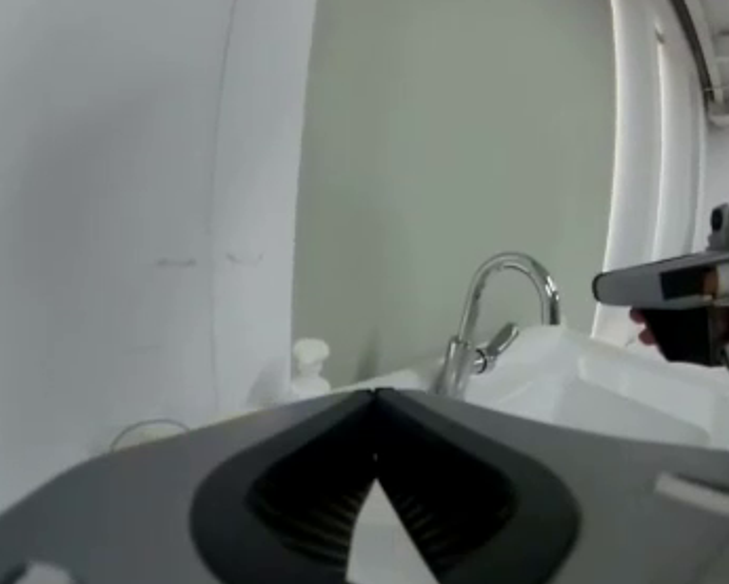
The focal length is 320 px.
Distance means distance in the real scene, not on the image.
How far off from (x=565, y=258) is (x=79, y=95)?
1.29 meters

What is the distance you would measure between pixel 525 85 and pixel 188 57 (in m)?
0.85

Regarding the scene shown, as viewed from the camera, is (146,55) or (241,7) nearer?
(146,55)

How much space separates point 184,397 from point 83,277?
0.18 metres

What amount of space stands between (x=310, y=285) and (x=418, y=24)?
0.57m

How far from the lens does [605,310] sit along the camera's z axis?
1.32 metres

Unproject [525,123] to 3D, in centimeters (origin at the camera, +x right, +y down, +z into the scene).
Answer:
(45.2, -45.4, 74.1)

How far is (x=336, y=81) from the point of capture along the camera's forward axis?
462 mm

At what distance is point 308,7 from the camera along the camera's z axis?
10.84 inches

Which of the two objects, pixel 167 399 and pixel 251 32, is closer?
pixel 251 32

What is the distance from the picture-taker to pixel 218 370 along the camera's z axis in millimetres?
358

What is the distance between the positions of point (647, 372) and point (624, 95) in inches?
52.42

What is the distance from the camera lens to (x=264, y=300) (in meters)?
0.36

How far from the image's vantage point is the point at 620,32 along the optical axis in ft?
3.21

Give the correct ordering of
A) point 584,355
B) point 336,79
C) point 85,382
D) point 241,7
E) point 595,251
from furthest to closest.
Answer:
point 595,251
point 584,355
point 336,79
point 85,382
point 241,7

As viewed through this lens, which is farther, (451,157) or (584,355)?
(584,355)

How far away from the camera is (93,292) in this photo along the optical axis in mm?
268

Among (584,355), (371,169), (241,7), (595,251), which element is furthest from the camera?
(595,251)

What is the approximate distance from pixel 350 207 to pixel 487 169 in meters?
0.39

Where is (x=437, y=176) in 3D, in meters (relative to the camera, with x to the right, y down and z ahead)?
(0.155, -0.241, 0.626)

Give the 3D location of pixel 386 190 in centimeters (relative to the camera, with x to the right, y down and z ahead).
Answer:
(4.2, -19.0, 57.3)

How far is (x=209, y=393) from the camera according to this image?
1.182 ft

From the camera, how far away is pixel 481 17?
1.880ft
